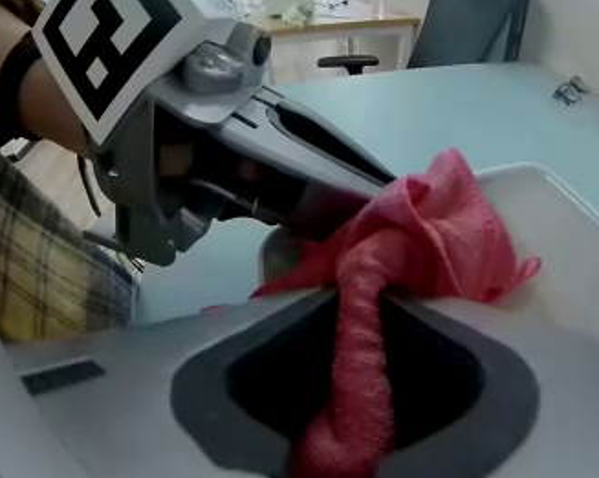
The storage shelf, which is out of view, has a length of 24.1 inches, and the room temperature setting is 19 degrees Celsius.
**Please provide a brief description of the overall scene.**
A hand-held gripper and a second gripping device bearing a black-and-white marker are positioned above a pale table. A pinkish-red cloth is stretched between them, with a white container behind it. A person in yellow plaid clothing is partly visible at the left, and furniture can be seen in the background.

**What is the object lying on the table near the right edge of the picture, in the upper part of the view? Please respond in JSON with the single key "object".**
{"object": "pair of glasses"}

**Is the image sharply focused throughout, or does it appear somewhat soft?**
The image appears somewhat soft, with limited fine detail.

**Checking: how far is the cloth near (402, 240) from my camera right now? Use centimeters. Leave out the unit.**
10.9

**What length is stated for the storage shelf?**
24.1 inches

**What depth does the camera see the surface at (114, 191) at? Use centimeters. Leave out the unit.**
11.3

